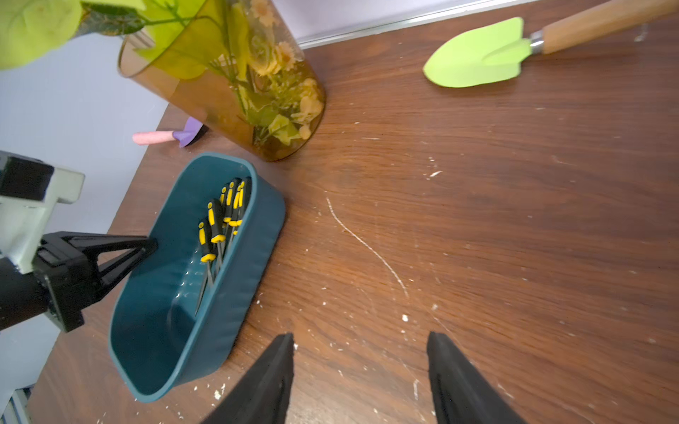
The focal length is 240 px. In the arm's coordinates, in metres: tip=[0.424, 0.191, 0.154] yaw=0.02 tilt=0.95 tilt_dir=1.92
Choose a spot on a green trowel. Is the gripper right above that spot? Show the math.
Green trowel: pixel (478, 59)
Spot straight below the gripper: (411, 337)
Gap right in the image ≈ 0.100 m
Gap up in the image ≈ 0.255 m
Image right, in the arm's axes = (cos(yaw), sin(yaw)) = (cos(0.02), sin(0.02)) = (1.000, 0.020)
Image up, in the arm's axes = (-sin(yaw), cos(yaw)) = (-0.020, 1.000)
Move = gap right × image right + gap up × image up = 0.100 × (1.000, 0.020) + 0.255 × (-0.020, 1.000) = (0.095, 0.257) m
Target = tip + move = (0.424, 0.191) + (0.095, 0.257) = (0.519, 0.448) m
Distance to move = √(0.095² + 0.257²) = 0.274 m
Lined up (within 0.02 m)? 0.274 ≥ 0.02, so no
